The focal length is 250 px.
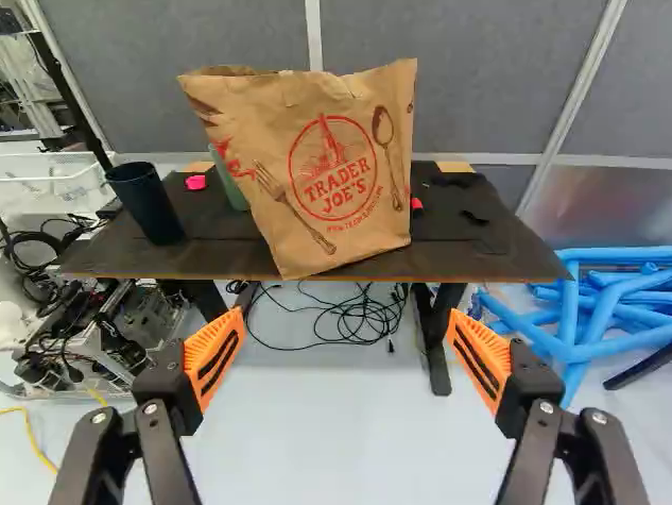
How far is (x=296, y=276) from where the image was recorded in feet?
1.67

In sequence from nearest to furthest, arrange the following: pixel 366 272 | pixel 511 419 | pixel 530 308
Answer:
pixel 511 419 < pixel 366 272 < pixel 530 308

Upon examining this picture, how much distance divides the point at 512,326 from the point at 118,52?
1766 millimetres

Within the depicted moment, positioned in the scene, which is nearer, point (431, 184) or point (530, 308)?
point (431, 184)

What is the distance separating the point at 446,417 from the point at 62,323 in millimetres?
1225

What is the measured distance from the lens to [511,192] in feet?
3.47

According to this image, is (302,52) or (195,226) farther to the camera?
(302,52)

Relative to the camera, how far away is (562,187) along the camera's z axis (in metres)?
1.03

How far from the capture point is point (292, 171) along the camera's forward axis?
0.44 metres

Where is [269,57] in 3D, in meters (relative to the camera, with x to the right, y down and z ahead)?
(-0.213, -0.619, 0.835)

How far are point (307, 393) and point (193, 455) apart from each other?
16.06 inches

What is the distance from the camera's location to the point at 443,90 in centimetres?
83.8

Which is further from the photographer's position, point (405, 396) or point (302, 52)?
point (405, 396)

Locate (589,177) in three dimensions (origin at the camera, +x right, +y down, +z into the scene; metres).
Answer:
(1.038, -0.310, 0.988)

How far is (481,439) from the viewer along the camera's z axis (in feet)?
2.62

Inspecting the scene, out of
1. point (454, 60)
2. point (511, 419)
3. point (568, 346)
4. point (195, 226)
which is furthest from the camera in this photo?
point (568, 346)

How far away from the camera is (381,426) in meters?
0.85

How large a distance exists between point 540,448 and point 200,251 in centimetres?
63.6

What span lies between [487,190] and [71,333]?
125.9cm

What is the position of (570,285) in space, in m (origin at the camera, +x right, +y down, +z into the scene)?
(1.031, 0.145, 1.055)

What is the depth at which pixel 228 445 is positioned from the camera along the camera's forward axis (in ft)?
2.74

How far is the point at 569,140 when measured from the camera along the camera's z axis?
2.939ft

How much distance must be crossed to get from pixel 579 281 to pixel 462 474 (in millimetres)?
1055
